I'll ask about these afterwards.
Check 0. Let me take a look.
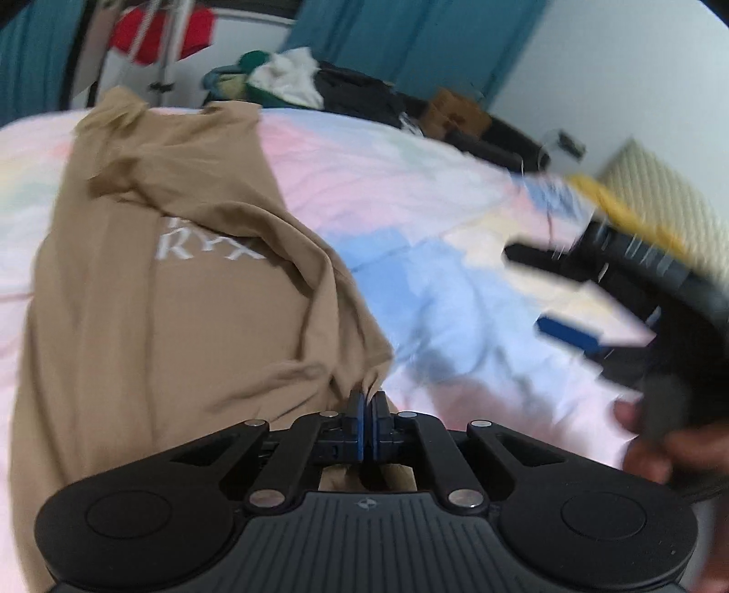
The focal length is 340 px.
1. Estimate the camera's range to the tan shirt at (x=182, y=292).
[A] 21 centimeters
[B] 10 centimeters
A
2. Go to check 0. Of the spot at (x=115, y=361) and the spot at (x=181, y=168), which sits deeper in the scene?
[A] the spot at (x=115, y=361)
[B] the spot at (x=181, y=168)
B
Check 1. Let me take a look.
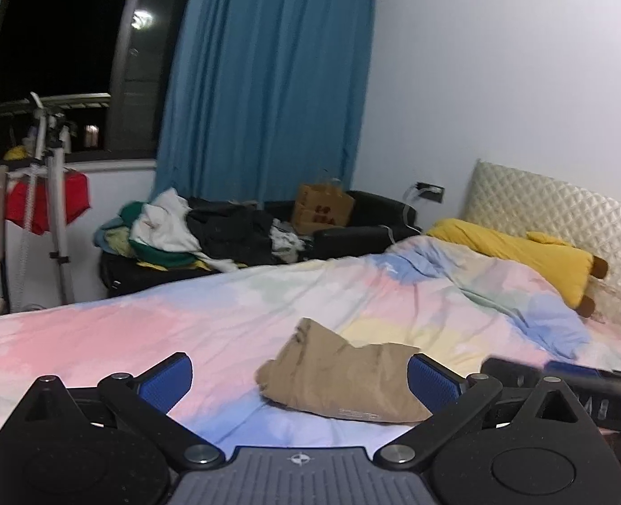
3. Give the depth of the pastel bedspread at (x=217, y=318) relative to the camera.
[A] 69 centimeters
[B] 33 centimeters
A
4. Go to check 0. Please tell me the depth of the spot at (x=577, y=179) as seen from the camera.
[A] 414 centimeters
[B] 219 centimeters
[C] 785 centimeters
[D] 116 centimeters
D
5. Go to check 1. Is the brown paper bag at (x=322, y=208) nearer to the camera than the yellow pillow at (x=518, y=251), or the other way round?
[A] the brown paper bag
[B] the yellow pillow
B
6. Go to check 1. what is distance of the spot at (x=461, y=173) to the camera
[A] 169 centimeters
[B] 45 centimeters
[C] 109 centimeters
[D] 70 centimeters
A
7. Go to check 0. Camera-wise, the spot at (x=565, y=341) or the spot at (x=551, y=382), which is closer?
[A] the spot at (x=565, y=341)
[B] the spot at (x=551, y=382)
A
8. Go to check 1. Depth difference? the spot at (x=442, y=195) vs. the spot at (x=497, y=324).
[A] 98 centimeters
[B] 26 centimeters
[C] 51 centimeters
A
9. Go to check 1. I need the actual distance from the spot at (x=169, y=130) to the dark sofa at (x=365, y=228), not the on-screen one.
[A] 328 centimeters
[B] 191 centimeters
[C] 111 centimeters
C
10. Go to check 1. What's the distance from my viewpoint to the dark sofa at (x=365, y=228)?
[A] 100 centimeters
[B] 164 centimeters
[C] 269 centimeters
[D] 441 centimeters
B
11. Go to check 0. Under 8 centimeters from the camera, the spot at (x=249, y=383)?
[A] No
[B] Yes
A
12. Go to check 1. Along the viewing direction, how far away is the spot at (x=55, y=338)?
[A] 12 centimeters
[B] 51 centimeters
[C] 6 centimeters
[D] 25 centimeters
B
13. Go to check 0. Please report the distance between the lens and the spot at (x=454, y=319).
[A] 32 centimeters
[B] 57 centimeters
A
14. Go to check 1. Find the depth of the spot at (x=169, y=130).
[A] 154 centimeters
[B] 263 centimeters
A
